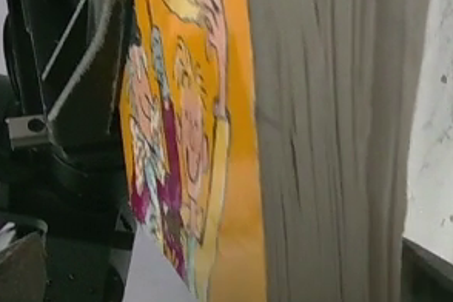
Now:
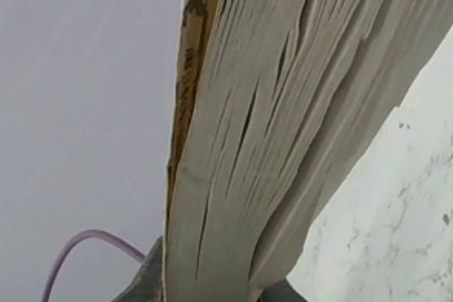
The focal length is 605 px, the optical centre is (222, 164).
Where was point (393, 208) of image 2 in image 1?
hidden
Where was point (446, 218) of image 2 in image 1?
[443, 78]
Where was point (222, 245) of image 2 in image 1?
moved
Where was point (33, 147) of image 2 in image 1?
hidden
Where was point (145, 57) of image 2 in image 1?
hidden
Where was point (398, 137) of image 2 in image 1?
hidden
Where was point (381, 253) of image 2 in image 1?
hidden
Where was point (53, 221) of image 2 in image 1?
hidden
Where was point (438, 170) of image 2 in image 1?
[431, 44]
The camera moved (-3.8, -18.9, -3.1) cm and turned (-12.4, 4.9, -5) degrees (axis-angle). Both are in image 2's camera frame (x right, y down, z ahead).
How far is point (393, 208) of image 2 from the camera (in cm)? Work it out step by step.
Same point in image 1: hidden, so can't triangulate
Depth ≈ 54.5 cm
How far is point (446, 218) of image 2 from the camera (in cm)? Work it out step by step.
Same point in image 1: (443, 78)
Lens distortion: small
With the camera's turn undone = (443, 78) rotated by (12.4, -4.9, 5) degrees = (408, -39)
Parallax in y = -39 − 218 = -257 px
Pixels from centre = -39 − 164 = -203 px
Depth = (focal length × move down − pixels from centre × move ahead) / parallax = (605 × (-18.9) − (-203) × (-3.1)) / (-257) = (-11434.5 − 629.3) / (-257) = -12063.8 / (-257) = 46.9 cm
